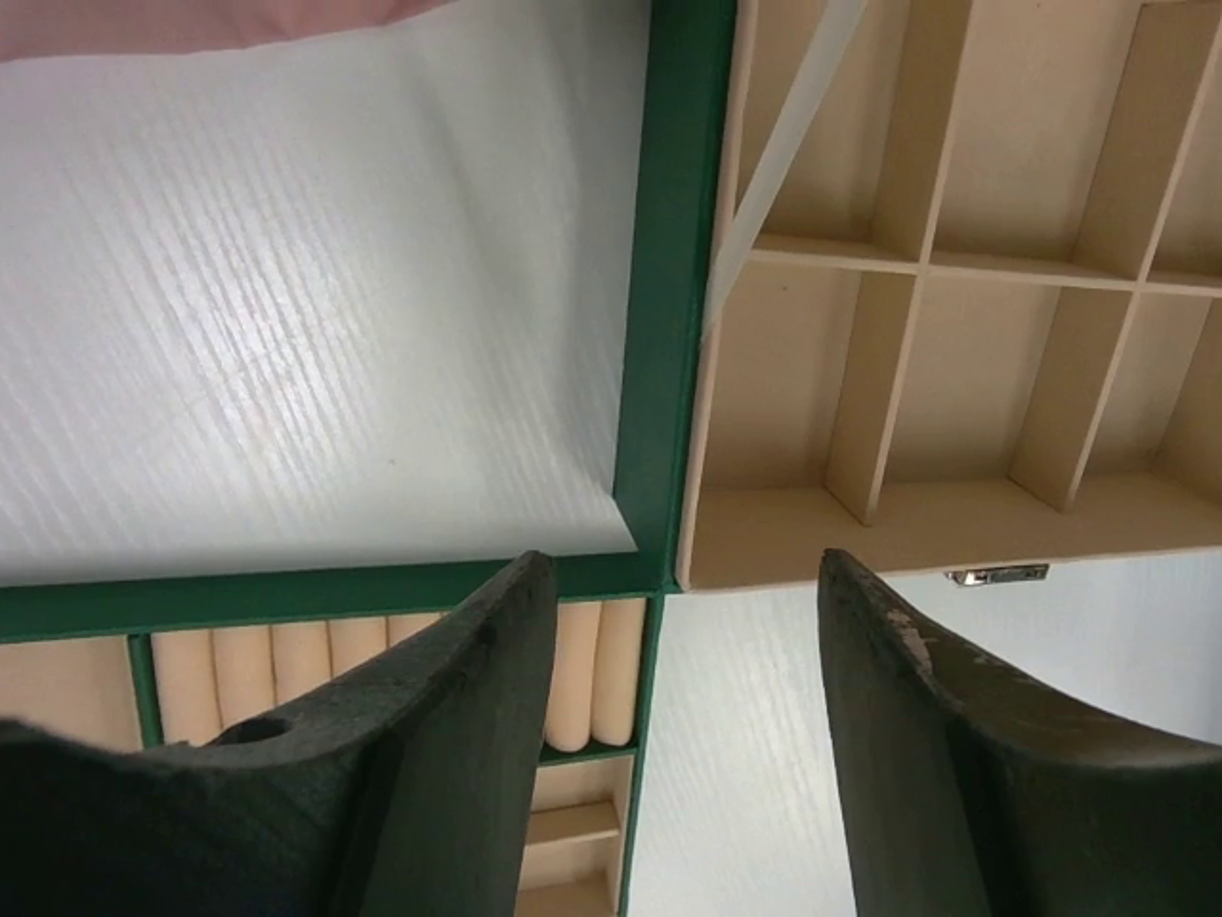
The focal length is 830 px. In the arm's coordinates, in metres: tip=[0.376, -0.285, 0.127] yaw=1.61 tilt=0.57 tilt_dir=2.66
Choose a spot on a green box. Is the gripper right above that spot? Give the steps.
Green box: at (671, 287)
Spot straight below the gripper: (571, 383)
Error right in the image ≈ 0.019 m
Error up in the image ≈ 0.035 m
Image right, in the arm's axes = (cos(yaw), sin(yaw)) = (cos(1.61), sin(1.61)) = (-0.039, 0.999)
Image up, in the arm's axes = (-sin(yaw), cos(yaw)) = (-0.999, -0.039)
Move = error right × image right + error up × image up = 0.019 × (-0.039, 0.999) + 0.035 × (-0.999, -0.039) = (-0.036, 0.018) m
New position = tip + move = (0.376, -0.285) + (-0.036, 0.018) = (0.340, -0.267) m
Distance to move = √((-0.036)² + 0.018²) = 0.040 m
Lined up (within 0.02 m)? 0.040 ≥ 0.02, so no
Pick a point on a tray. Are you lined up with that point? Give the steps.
Tray: at (159, 608)
Spot straight below the gripper: (571, 383)
Error right in the image ≈ -0.120 m
Error up in the image ≈ -0.049 m
Image right, in the arm's axes = (cos(yaw), sin(yaw)) = (cos(1.61), sin(1.61)) = (-0.039, 0.999)
Image up, in the arm's axes = (-sin(yaw), cos(yaw)) = (-0.999, -0.039)
Move = error right × image right + error up × image up = -0.120 × (-0.039, 0.999) + (-0.049) × (-0.999, -0.039) = (0.054, -0.118) m
New position = tip + move = (0.376, -0.285) + (0.054, -0.118) = (0.430, -0.403) m
Distance to move = √(0.054² + (-0.118)²) = 0.130 m
Lined up (within 0.02 m)? 0.130 ≥ 0.02, so no
